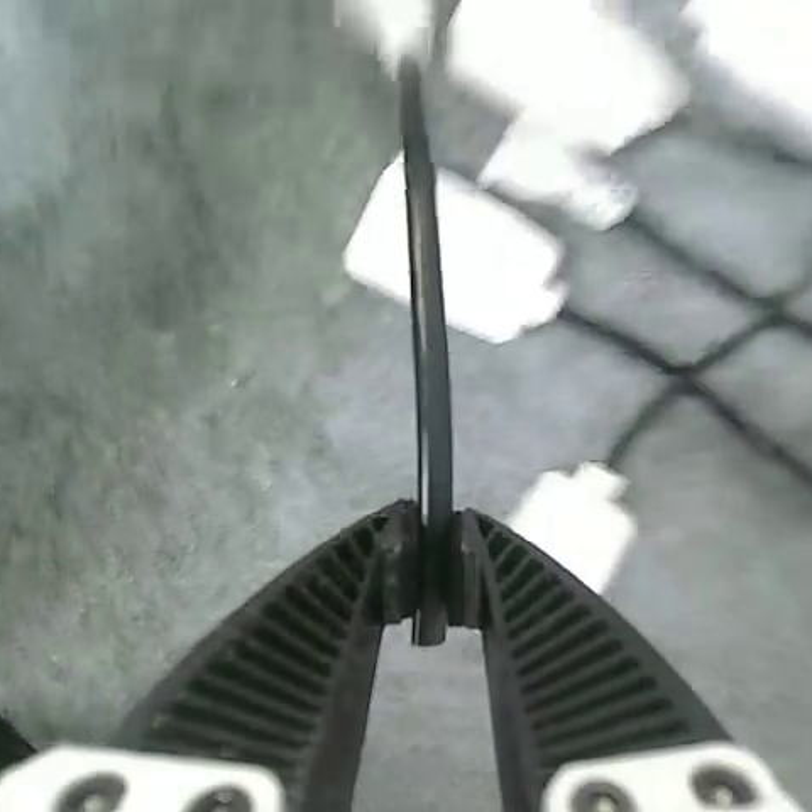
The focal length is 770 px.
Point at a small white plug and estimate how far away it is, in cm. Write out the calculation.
Position in the image: (570, 515)
Edges: (538, 480), (626, 548)
Apparent size = √((626 − 538)² + (548 − 480)²) = 111 px
True size ≈ 3.7 cm
Distance = focal length × true size / apparent size = 770 × 3.7 / 111 = 25.7 cm
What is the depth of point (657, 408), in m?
0.240
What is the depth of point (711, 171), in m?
0.230
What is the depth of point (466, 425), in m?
0.234
